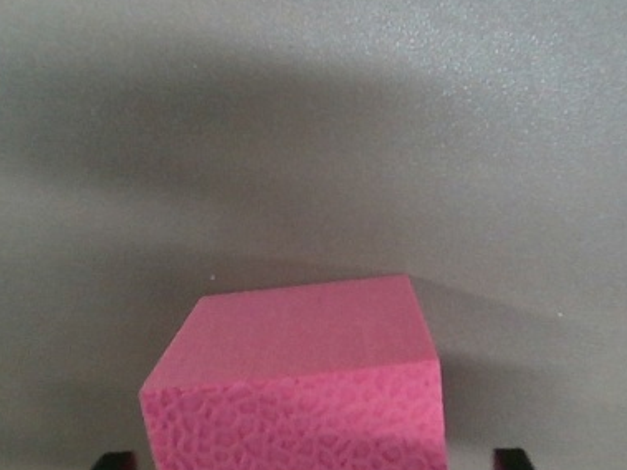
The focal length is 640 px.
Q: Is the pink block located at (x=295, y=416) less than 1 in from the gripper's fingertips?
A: No
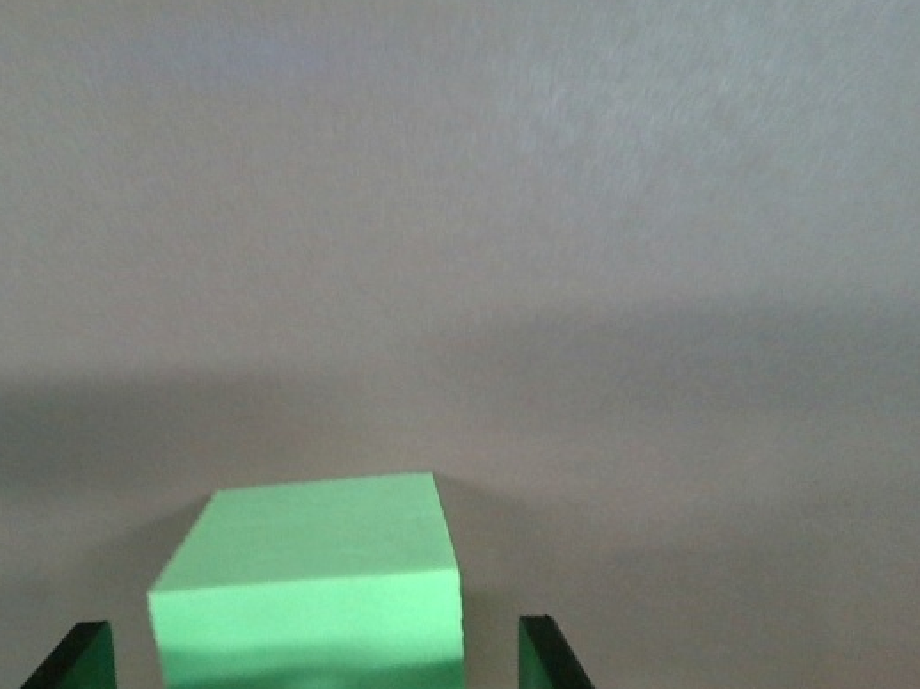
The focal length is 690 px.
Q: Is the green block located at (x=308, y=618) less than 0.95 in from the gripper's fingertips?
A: No
